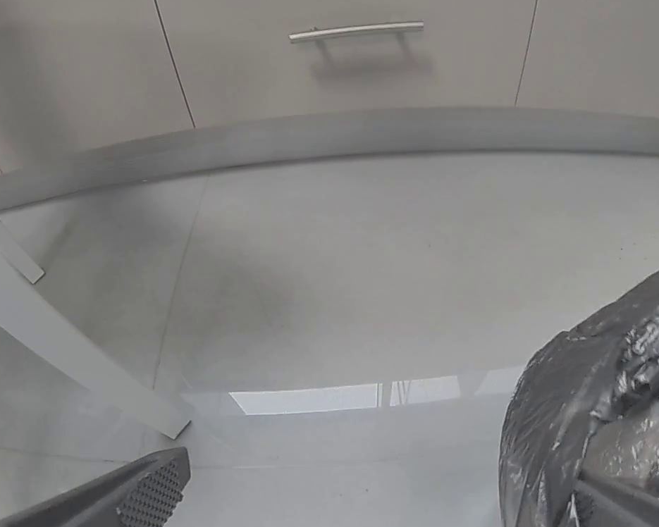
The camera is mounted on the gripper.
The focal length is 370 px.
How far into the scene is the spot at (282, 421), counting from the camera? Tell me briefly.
I'd say 12.9 inches.
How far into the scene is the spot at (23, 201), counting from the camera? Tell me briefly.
I'd say 24.9 inches.
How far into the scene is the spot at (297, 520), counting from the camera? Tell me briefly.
I'd say 10.5 inches.
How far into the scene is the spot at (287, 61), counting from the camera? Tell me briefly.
I'd say 17.1 inches.
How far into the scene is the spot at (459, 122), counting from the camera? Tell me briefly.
I'd say 21.8 inches.
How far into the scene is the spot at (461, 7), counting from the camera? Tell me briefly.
I'd say 14.9 inches.
